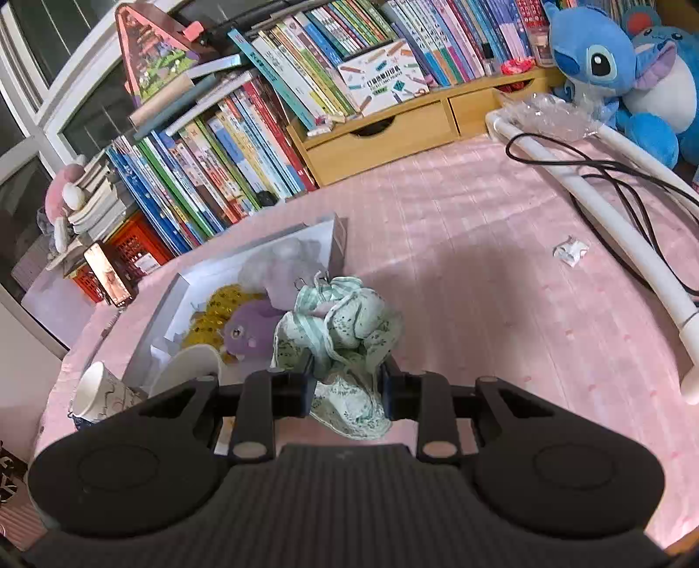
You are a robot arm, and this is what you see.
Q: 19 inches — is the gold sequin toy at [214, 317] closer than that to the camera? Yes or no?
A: Yes
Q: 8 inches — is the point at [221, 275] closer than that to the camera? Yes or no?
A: No
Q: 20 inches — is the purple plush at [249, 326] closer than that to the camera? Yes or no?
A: Yes
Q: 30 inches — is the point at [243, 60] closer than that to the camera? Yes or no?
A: Yes
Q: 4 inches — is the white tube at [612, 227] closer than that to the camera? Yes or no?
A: No
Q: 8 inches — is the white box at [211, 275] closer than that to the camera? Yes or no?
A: No
